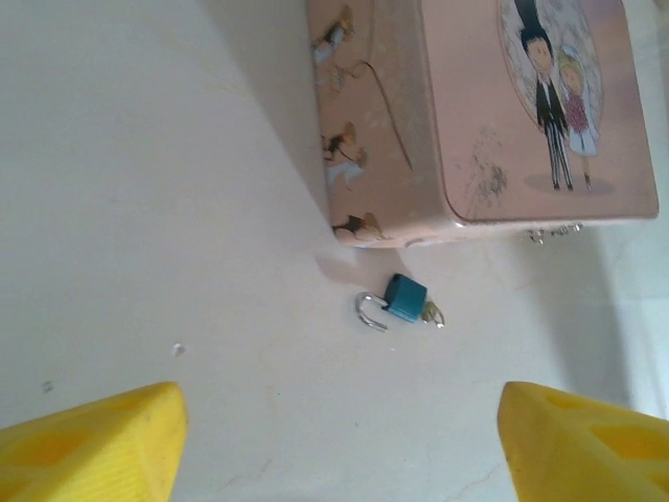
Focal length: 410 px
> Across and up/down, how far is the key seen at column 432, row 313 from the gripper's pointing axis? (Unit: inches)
Aligning the claw with the key seen at column 432, row 313 in the gripper frame takes 2.5 in right and 3.4 in down.
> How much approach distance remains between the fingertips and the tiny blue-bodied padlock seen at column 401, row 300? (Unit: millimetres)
Something like 140 mm.
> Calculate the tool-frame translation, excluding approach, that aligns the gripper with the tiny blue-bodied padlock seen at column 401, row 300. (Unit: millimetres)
The gripper should go 37 mm right and 62 mm down.
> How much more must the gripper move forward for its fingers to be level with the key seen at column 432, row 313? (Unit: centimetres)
About 16.2 cm, forward only.
